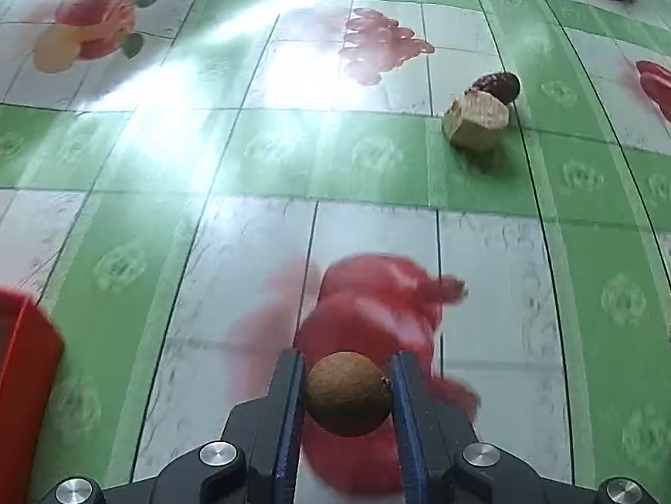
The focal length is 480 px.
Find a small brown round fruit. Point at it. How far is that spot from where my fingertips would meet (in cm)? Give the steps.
Where the fingertips would meet: pixel (344, 378), depth ~ 13.1 cm
Small brown round fruit: pixel (349, 392), depth ~ 10.9 cm
Forward = object depth - fingertip depth = 10.9 - 13.1 = -2.2 cm
Right of the fingertips ~ 0.1 cm
Down from the fingertips ~ -0.2 cm
Distance = sqrt(forward**2 + right**2 + down**2) = sqrt((-2.2)**2 + 0.1**2 + (-0.2)**2) = 2.2 cm
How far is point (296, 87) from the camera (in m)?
0.239
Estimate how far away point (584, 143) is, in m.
0.225
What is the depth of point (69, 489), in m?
0.065
